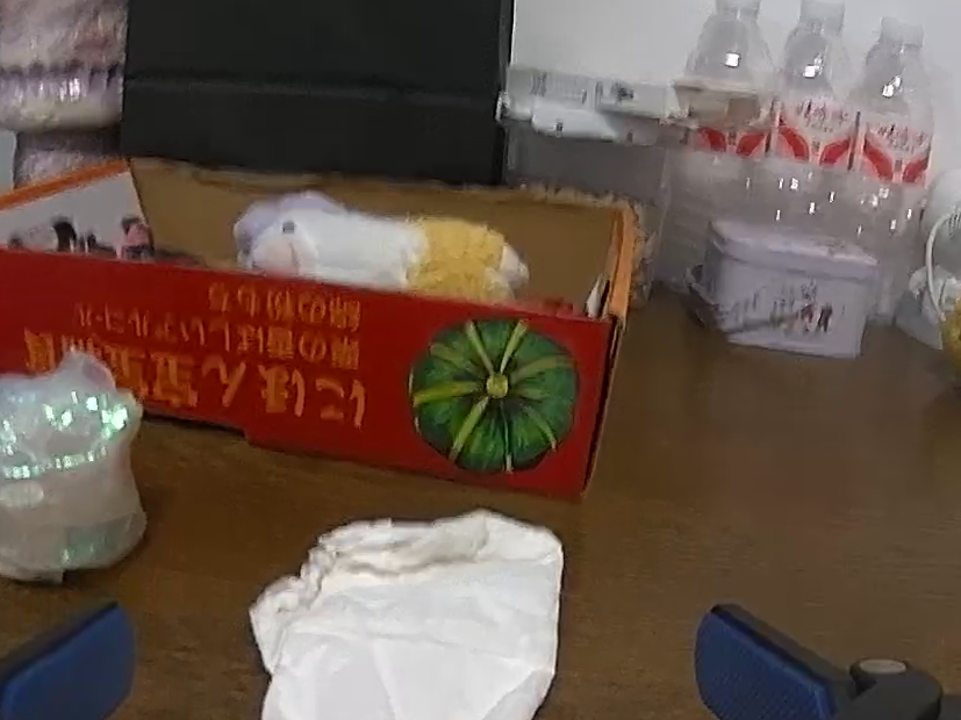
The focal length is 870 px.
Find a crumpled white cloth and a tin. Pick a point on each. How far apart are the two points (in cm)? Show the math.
Crumpled white cloth: at (416, 645), depth ≈ 21.3 cm
Tin: at (788, 296), depth ≈ 48.5 cm
Offset across the image ≈ 25.7 cm
Depth offset = 48.5 − 21.3 = 27.2 cm
Straight-line distance = √(offset across the image² + depth offset²) = √(25.7² + 27.2²) = 37.4 cm
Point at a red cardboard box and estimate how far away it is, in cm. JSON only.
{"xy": [253, 372], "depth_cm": 32.0}
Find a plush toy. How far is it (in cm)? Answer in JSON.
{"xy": [381, 250], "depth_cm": 35.5}
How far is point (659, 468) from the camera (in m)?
0.34
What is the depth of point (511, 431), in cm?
30.4
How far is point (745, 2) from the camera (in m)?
0.51
